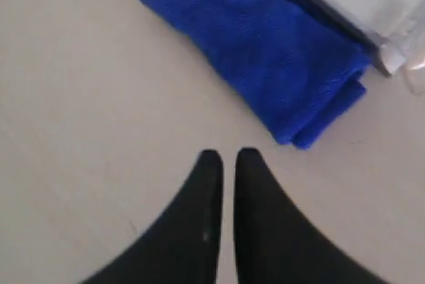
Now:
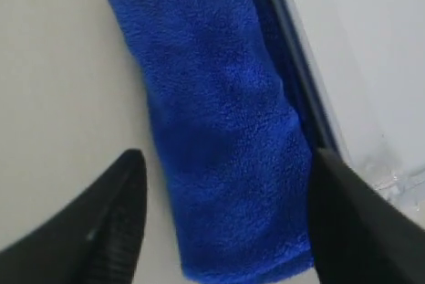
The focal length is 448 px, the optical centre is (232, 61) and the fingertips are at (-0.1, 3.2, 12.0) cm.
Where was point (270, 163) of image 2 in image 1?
[289, 41]
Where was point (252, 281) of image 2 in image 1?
[319, 117]
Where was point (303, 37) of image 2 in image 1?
out of view
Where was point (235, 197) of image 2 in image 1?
[275, 71]
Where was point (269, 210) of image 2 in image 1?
[303, 69]
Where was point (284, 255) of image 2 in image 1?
[329, 89]
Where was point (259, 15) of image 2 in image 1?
out of view
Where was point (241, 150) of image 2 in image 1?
[263, 41]
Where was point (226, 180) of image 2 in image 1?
[264, 64]
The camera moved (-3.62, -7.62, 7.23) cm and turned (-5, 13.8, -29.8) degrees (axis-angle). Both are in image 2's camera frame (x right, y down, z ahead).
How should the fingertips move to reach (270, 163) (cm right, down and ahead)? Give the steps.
Same point in image 1: (289, 41)
Lens distortion: small
Corrected for the turn = (289, 41) rotated by (5, -13.8, 29.8) degrees = (198, 7)
Shift in y = 7 - 163 = -156 px
Pixels from centre = 7 - 61 = -54 px
Depth = (focal length × move down - pixels from centre × move ahead) / shift = (448 × (-7.62) - (-54) × 7.23) / (-156) = (-3413.76 - (-390.42)) / (-156) = -3023.34 / (-156) = 19.4 cm
Right of the camera = (x - centre x) × depth / focal length = (270 - 232) × 19.4 / 448 = 1.6 cm
Down from the camera = (y - centre y) × depth / focal length = (163 - 61) × 19.4 / 448 = 4.4 cm
Offset = (right, down, depth) - fingertips = (1.6, 4.4, 19.4) - (-0.1, 3.2, 12.0) = (1.7, 1.2, 7.4) cm
Would closing now pinch that exact spot? no
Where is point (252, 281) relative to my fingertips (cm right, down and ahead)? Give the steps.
Same point in image 1: (319, 117)
Lens distortion: small
Corrected for the turn = (319, 117) rotated by (5, -13.8, 29.8) degrees = (186, 87)
Shift in y = 87 - 281 = -194 px
Pixels from centre = 87 - 61 = 26 px
Depth = (focal length × move down - pixels from centre × move ahead) / shift = (448 × (-7.62) - 26 × 7.23) / (-194) = (-3413.76 - 187.98) / (-194) = -3601.74 / (-194) = 18.6 cm
Right of the camera = (x - centre x) × depth / focal length = (252 - 232) × 18.6 / 448 = 0.8 cm
Down from the camera = (y - centre y) × depth / focal length = (281 - 61) × 18.6 / 448 = 9.1 cm
Offset = (right, down, depth) - fingertips = (0.8, 9.1, 18.6) - (-0.1, 3.2, 12.0) = (0.9, 5.9, 6.6) cm
Would closing now pinch that exact spot? no
